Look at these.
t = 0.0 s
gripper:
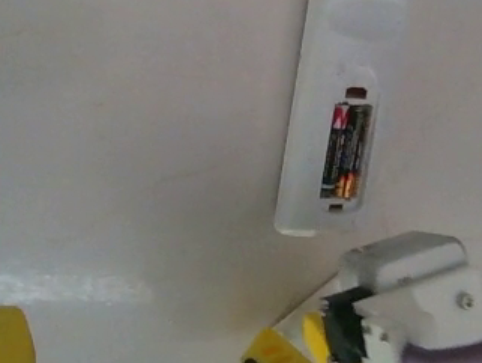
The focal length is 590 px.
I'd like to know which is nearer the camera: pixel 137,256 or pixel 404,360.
pixel 404,360
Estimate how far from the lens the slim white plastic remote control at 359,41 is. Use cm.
26.0
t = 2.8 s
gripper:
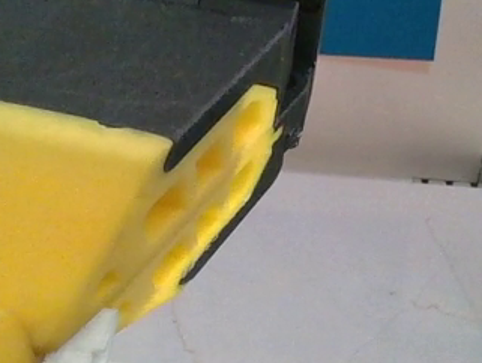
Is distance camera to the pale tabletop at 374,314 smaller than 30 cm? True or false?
false
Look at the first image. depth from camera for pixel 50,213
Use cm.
25.3
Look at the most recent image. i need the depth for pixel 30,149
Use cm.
8.9
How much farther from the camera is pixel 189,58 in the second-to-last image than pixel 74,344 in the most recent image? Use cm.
15.6
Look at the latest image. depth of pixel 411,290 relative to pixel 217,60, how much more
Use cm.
46.8
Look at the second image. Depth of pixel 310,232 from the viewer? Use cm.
63.6
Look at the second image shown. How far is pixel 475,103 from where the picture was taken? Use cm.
70.8
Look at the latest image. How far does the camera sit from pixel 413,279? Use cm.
57.6
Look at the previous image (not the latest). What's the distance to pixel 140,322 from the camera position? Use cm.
28.9
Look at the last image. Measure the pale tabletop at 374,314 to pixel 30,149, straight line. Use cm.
49.5
